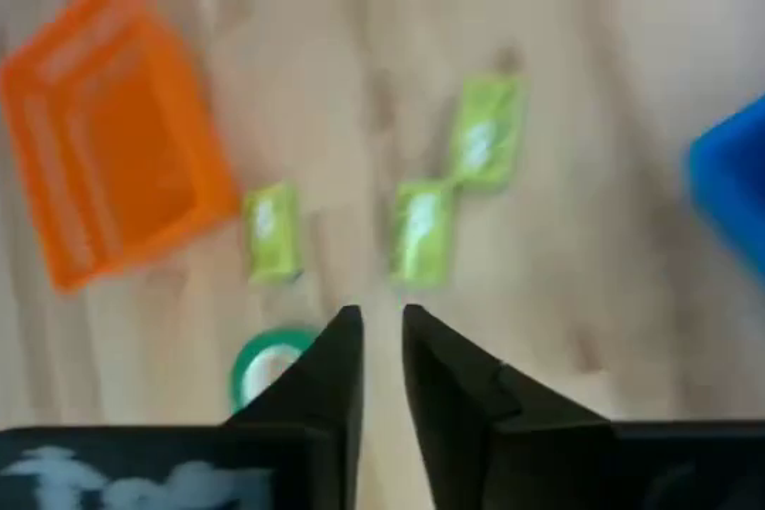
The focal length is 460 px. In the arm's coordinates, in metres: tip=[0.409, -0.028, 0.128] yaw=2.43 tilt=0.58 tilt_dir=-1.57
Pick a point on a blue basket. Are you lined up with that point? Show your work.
Blue basket: pixel (751, 143)
Where the gripper would land: (474, 309)
Error right in the image ≈ 0.105 m
Error up in the image ≈ 0.062 m
Image right, in the arm's axes = (cos(yaw), sin(yaw)) = (cos(2.43), sin(2.43)) = (-0.757, 0.653)
Image up, in the arm's axes = (-sin(yaw), cos(yaw)) = (-0.653, -0.757)
Move = error right * image right + error up * image up = 0.105 * (-0.757, 0.653) + 0.062 * (-0.653, -0.757) = (-0.120, 0.022) m
New position = tip + move = (0.409, -0.028) + (-0.120, 0.022) = (0.289, -0.006) m
Distance to move = sqrt((-0.120)^2 + 0.022^2) = 0.122 m
Lined up (within 0.02 m)? 0.122 >= 0.02, so no
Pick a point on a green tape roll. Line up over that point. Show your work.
Green tape roll: pixel (279, 346)
Where the gripper would land: (474, 309)
Error right in the image ≈ -0.102 m
Error up in the image ≈ -0.022 m
Image right, in the arm's axes = (cos(yaw), sin(yaw)) = (cos(2.43), sin(2.43)) = (-0.757, 0.653)
Image up, in the arm's axes = (-sin(yaw), cos(yaw)) = (-0.653, -0.757)
Move = error right * image right + error up * image up = -0.102 * (-0.757, 0.653) + (-0.022) * (-0.653, -0.757) = (0.092, -0.050) m
New position = tip + move = (0.409, -0.028) + (0.092, -0.050) = (0.501, -0.078) m
Distance to move = sqrt(0.092^2 + (-0.050)^2) = 0.105 m
Lined up before moving (within 0.02 m)? 0.105 >= 0.02, so no
